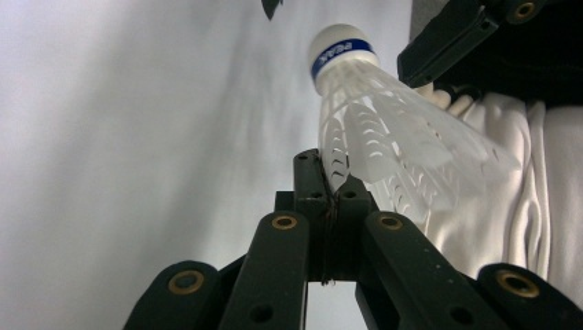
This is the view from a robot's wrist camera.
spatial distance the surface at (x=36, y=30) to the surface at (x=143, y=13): 5.3 cm
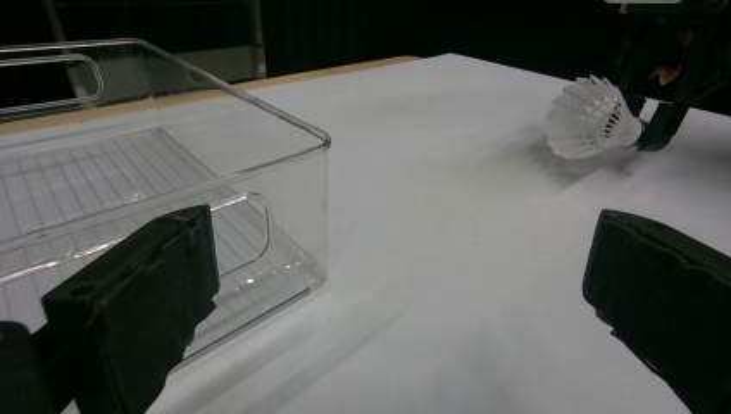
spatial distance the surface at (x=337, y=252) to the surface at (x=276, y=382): 8.2 cm
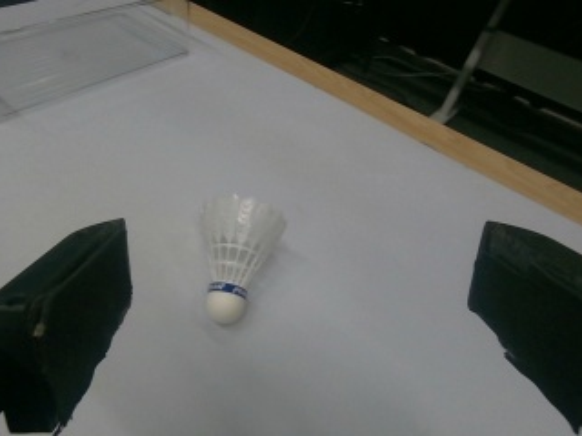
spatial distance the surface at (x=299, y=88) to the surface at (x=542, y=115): 204.9 cm
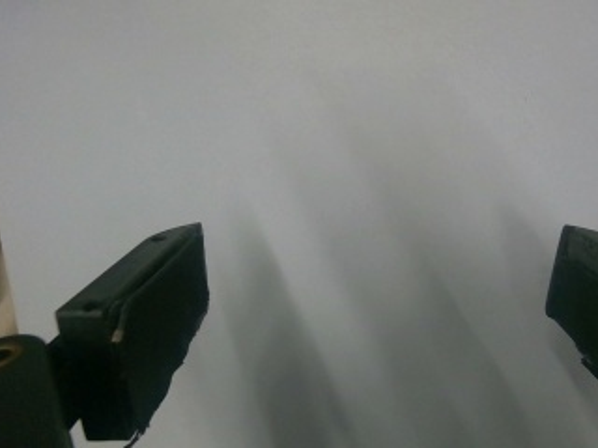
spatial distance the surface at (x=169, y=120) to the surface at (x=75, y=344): 11.5 cm
